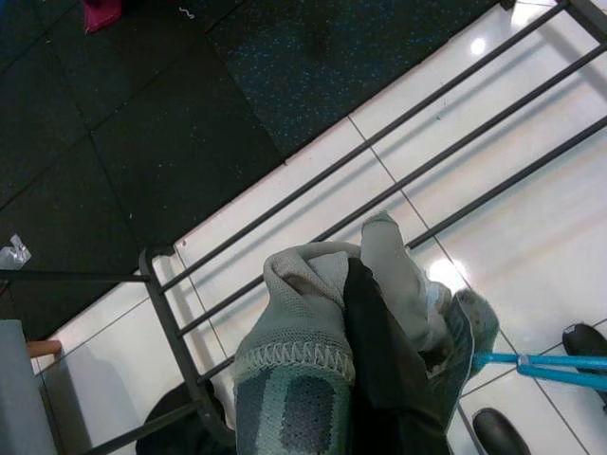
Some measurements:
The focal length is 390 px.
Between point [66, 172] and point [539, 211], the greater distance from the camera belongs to point [66, 172].
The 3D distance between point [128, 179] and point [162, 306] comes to 397 mm.
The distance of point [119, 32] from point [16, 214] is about 605 mm.
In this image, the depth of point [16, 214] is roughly 1108 mm.
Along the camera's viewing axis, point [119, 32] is 1100 mm out.
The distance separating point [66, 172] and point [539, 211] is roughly 1180 mm.
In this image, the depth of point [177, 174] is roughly 970 mm.
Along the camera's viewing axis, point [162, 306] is 801 mm out.
